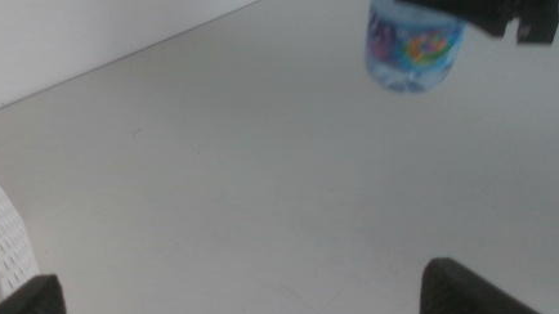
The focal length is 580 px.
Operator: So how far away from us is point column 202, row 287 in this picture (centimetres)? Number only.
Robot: 46.7
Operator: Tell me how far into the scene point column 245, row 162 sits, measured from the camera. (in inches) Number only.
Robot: 21.3
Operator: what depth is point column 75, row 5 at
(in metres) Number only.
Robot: 0.591
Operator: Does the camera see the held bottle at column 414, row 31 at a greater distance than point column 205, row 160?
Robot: no
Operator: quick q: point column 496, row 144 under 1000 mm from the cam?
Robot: yes
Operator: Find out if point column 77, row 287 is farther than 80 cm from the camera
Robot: no
